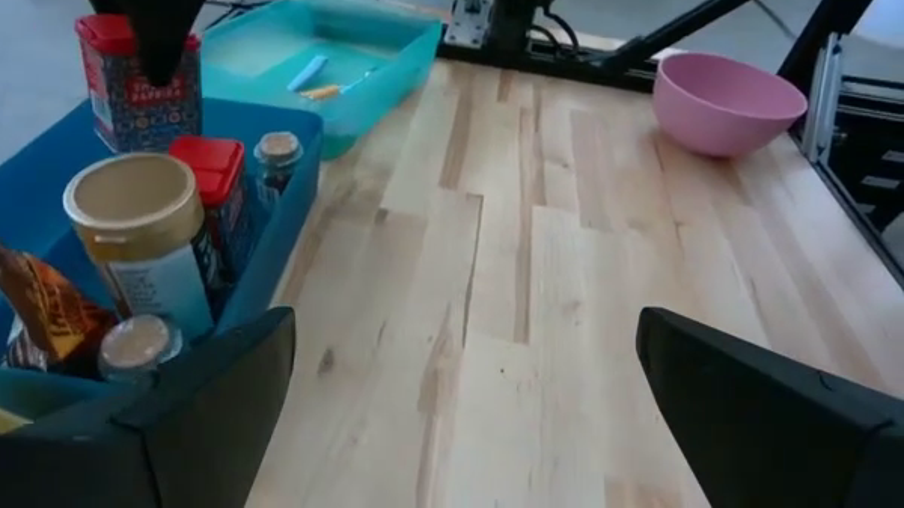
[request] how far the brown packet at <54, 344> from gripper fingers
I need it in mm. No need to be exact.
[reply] 221 mm
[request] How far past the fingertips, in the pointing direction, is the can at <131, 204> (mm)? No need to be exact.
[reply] 134 mm
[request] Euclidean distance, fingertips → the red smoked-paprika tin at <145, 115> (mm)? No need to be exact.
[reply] 303 mm
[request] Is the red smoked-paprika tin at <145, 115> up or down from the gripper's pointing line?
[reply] up
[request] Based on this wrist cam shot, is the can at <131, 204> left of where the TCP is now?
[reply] yes
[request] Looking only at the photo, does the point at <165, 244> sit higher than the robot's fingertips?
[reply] yes
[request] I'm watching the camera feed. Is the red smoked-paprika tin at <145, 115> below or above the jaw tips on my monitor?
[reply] above
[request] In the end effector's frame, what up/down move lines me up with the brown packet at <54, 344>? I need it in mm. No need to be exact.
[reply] 68 mm down
